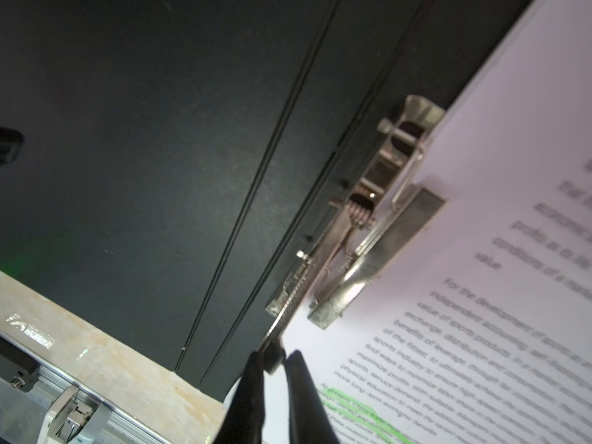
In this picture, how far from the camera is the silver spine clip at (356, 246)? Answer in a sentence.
In this image, the depth of the silver spine clip at (356, 246) is roughly 91 mm.
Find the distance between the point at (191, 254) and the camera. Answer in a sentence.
From the lens, the point at (191, 254) is about 113 mm away.
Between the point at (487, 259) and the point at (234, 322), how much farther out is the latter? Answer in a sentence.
Along the viewing axis, the point at (234, 322) lies beyond the point at (487, 259) by 45 mm.
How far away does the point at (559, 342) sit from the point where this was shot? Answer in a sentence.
From the look of it, the point at (559, 342) is 94 mm from the camera.
